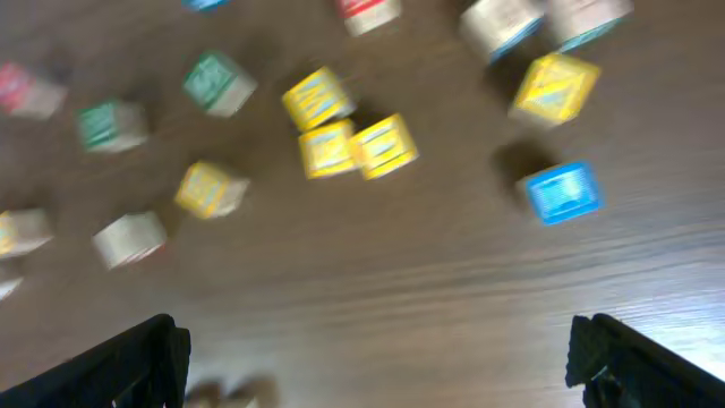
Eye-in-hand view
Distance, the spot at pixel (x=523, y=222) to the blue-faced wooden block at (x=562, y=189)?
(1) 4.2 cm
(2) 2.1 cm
(1)
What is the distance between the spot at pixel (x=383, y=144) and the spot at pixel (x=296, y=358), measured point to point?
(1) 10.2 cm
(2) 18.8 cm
(2)
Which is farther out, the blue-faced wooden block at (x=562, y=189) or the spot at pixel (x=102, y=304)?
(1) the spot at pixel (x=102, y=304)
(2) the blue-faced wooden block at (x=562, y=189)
(1)
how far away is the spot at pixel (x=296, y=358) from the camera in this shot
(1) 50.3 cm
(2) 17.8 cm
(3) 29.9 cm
(3)
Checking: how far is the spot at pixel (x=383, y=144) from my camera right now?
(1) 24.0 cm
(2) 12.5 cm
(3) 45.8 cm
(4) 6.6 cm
(1)
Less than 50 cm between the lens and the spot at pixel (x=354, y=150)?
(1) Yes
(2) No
(1)
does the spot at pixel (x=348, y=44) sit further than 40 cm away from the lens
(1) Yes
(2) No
(2)
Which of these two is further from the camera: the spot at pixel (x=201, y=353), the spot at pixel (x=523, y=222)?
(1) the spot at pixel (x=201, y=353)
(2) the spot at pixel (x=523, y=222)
(1)
